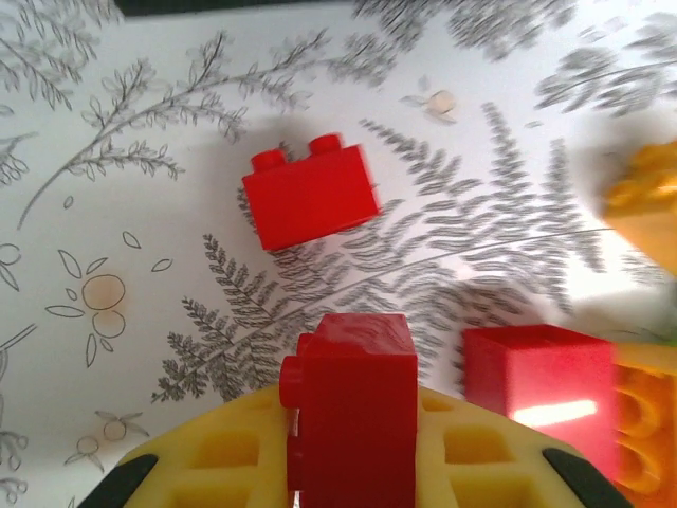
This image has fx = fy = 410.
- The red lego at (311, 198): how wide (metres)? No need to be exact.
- 0.02 m
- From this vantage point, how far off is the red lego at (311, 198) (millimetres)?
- 104 mm
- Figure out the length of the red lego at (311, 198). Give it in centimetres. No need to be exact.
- 3 cm
